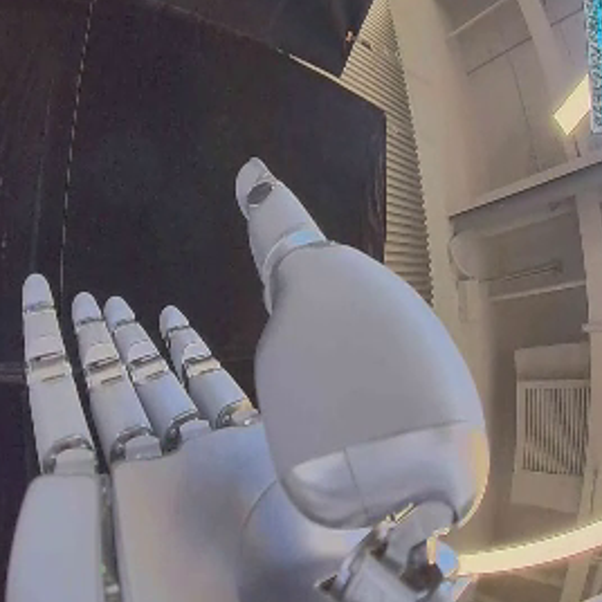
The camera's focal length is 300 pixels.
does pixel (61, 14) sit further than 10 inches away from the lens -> Yes
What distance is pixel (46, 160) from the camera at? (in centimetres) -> 50.2 centimetres
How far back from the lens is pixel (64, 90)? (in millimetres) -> 513 millimetres
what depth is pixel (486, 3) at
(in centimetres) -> 175.9 centimetres
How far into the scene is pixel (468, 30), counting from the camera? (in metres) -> 1.984 metres
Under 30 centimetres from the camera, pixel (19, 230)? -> No
